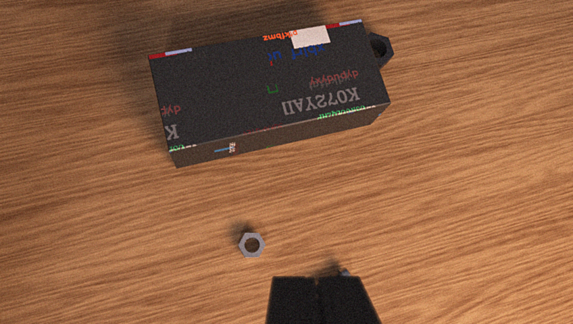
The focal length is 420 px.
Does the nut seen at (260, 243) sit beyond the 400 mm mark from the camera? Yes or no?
No.
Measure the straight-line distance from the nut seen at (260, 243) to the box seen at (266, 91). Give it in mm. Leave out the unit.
101
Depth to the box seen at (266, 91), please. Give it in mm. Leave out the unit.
273
